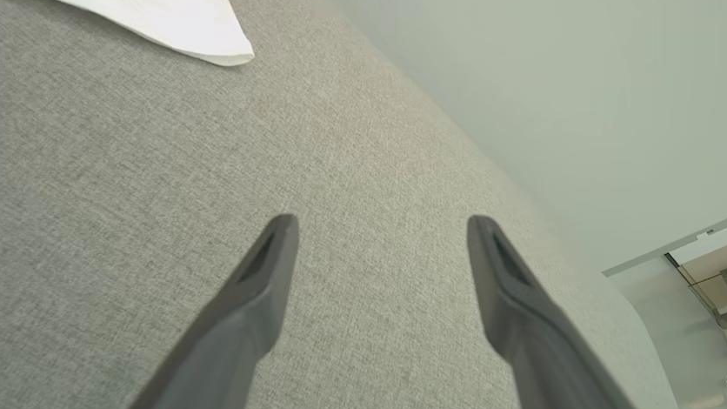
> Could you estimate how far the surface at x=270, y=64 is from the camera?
25.1 centimetres
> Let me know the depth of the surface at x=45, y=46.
16.2 centimetres
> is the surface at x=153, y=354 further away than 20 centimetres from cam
no
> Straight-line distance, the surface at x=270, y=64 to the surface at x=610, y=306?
49.6 centimetres
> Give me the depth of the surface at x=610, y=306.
51.9 centimetres
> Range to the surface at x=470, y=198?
35.5 centimetres
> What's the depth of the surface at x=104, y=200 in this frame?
15.4 centimetres
